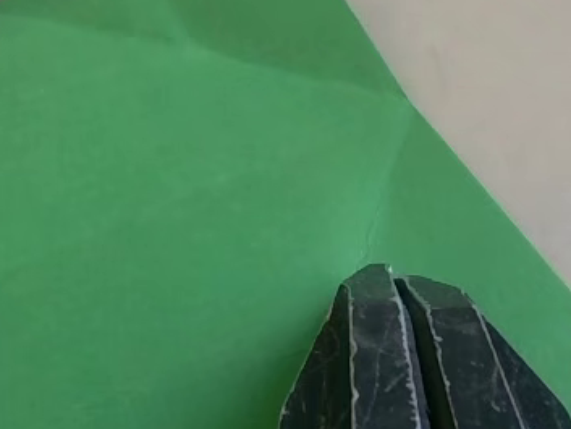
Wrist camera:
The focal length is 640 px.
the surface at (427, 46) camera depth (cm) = 13.7
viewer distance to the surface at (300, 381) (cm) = 7.4
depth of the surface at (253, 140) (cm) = 12.5
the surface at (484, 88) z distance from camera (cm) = 13.0
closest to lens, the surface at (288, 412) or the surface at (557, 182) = surface at (288, 412)
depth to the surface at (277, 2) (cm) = 14.4
